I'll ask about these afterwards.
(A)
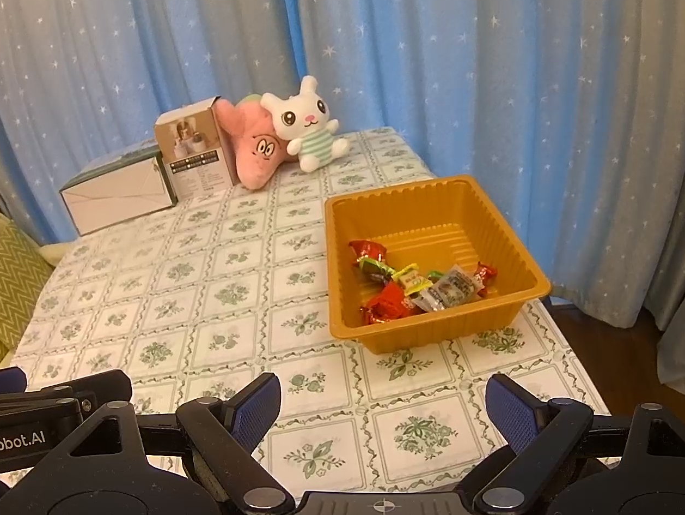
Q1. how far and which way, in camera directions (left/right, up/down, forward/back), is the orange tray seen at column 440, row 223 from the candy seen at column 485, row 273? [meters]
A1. 0.037 meters left, 0.074 meters up and 0.121 meters forward

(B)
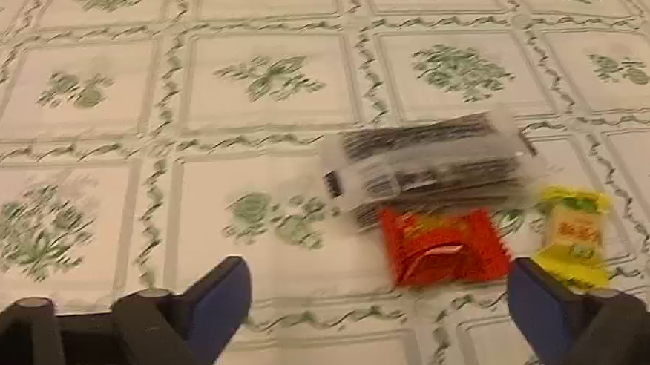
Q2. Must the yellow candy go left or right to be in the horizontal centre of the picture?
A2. left

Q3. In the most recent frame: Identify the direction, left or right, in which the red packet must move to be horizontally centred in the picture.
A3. left

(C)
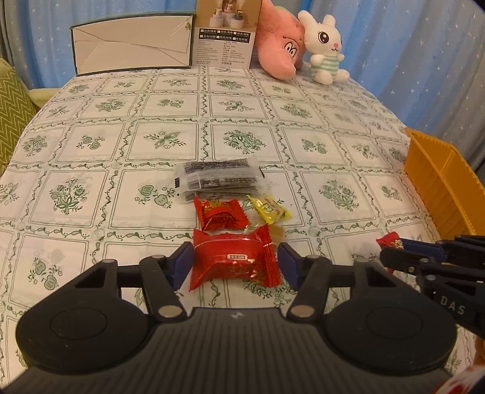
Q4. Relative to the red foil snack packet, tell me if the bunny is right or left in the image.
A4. right

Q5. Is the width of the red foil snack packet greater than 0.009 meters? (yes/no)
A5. yes

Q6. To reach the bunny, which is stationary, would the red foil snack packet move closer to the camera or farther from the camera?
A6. farther

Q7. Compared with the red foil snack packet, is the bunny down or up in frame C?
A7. up

